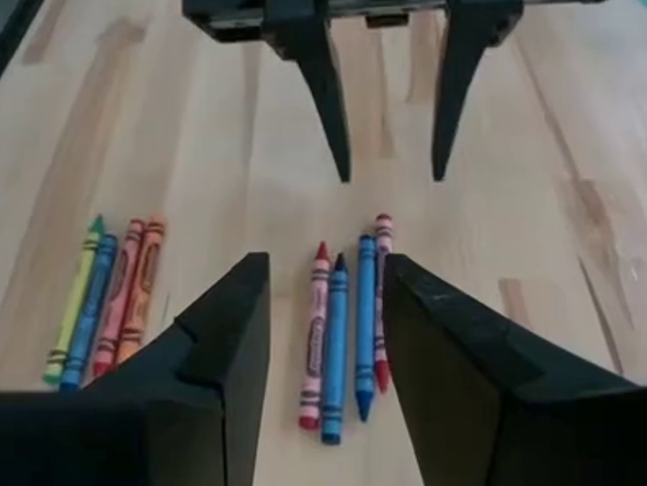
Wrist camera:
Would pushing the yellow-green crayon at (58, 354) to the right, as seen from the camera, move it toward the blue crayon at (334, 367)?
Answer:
yes
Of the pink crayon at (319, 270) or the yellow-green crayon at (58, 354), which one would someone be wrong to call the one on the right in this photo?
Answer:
the yellow-green crayon
